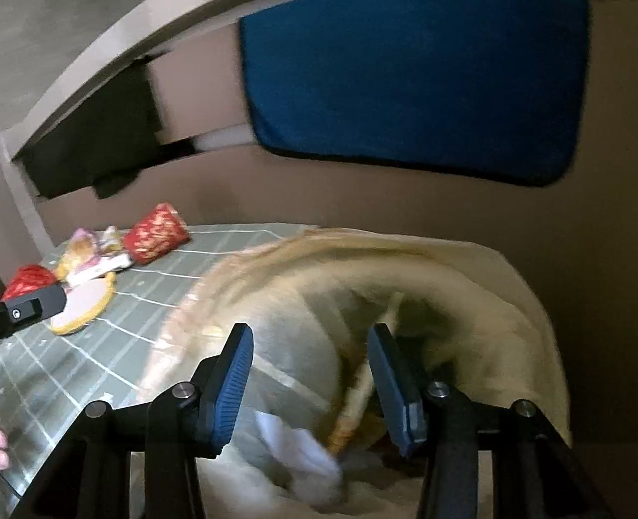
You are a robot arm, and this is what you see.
Would the spot at column 173, row 341 be farther from the viewpoint than the spot at column 266, row 158?

no

Need depth of the spot at column 274, row 503 from the camera.

11.7 cm

How far into the scene is the spot at column 296, row 240, counting from the camera?

24.2 cm

what's the gap in depth from the spot at column 458, row 396 to the spot at column 153, row 277

28.1 cm

Need depth of the spot at column 442, row 43 from the camera.

21.6 cm

Roughly how far is the spot at column 153, row 277 from the spot at column 274, row 503 in the actual scene?

31.7 cm

If you measured straight from the spot at column 266, row 158 to the spot at column 442, row 43 with a ruler, what would you get?

24.3 cm

